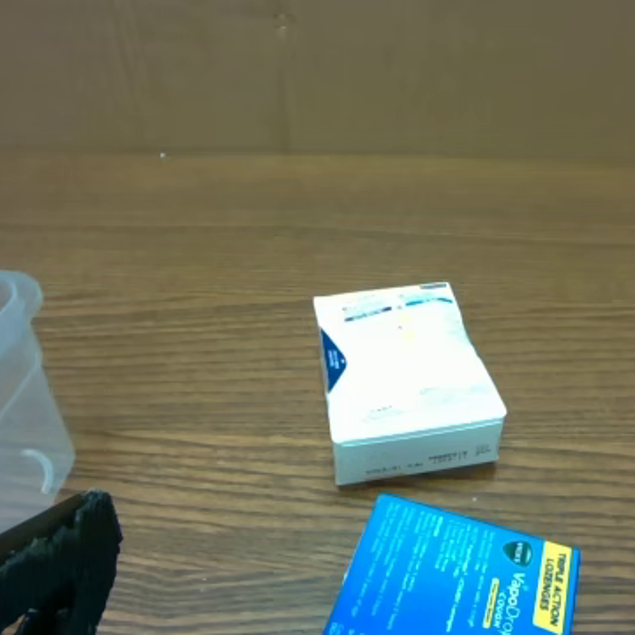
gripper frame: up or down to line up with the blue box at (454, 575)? In the gripper's frame, pointing straight at the blue box at (454, 575) requires the gripper to move down.
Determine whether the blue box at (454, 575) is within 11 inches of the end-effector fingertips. Yes.
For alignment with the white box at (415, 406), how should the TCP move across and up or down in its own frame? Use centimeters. The gripper should go 1.5 centimeters right and 7.5 centimeters down.
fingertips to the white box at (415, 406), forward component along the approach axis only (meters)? The white box at (415, 406) is 0.149 meters ahead.
